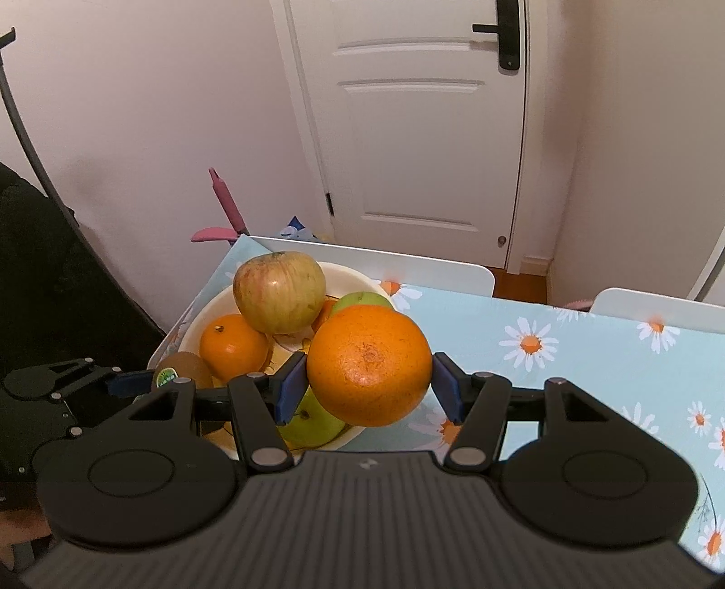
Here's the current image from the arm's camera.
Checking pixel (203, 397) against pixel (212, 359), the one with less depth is pixel (203, 397).
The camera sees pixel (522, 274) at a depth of 53.5 inches.
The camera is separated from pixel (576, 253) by 35.5 inches.
